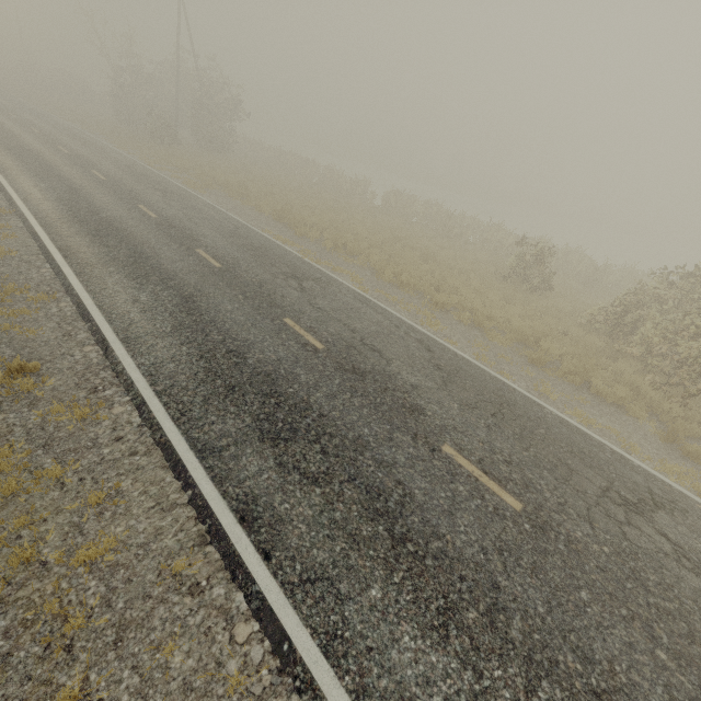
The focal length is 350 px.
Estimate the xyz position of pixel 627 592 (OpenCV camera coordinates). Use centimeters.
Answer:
(374, 326, 473)

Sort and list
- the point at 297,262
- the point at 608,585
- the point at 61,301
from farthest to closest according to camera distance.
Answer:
the point at 297,262 > the point at 61,301 > the point at 608,585

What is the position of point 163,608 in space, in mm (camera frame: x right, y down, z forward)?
(-2008, 2774, 3770)

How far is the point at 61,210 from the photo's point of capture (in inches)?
478

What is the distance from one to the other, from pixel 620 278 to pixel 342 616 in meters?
22.5

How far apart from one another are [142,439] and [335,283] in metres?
8.02

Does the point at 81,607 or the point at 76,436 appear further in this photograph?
the point at 76,436

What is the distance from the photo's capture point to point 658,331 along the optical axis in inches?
438

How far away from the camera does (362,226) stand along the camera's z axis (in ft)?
63.7

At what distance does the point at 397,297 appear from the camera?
12.2 m

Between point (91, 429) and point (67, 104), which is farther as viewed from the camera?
point (67, 104)

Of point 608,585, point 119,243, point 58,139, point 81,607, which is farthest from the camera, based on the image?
point 58,139

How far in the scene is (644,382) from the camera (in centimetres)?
991

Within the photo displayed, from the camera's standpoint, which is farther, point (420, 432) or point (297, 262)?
point (297, 262)

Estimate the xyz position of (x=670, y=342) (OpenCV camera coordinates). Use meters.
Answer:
(10.11, -0.26, 11.06)

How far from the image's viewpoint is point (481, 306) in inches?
519

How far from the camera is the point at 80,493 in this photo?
4.59 metres

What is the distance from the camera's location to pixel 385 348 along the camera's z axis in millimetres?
8836

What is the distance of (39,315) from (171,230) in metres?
6.26

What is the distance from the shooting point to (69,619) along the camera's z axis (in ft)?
11.2

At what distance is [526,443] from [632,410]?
14.6ft
